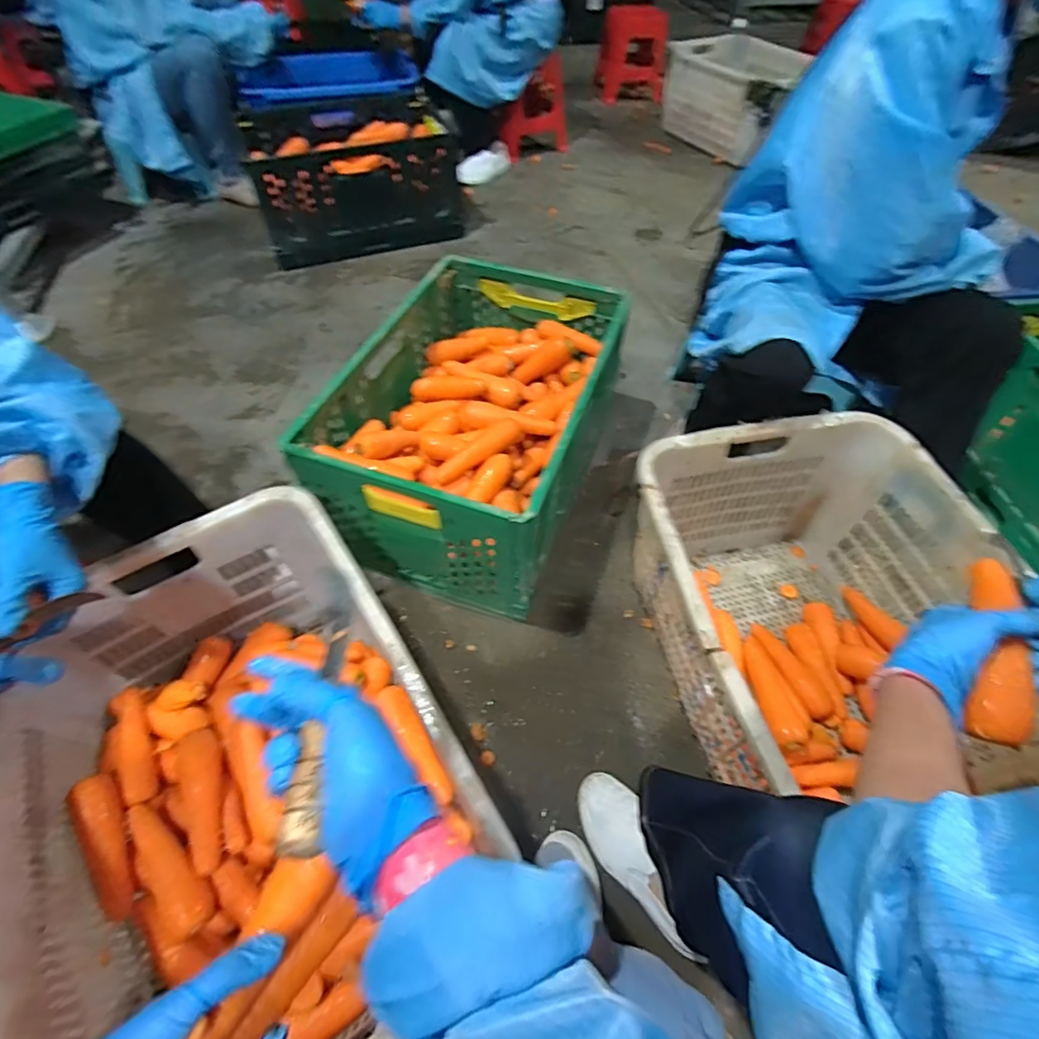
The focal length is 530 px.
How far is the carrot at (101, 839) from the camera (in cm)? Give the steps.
Edge pixels: (86, 778), (127, 920)
Real span ≈ 17.4 cm
Span in the image = sqrt((127 - 86)^2 + (920 - 778)^2) = 148 px
Distance from the camera = focal length * real span / span in the image = 530 * 17.4 / 148 = 62.3 cm
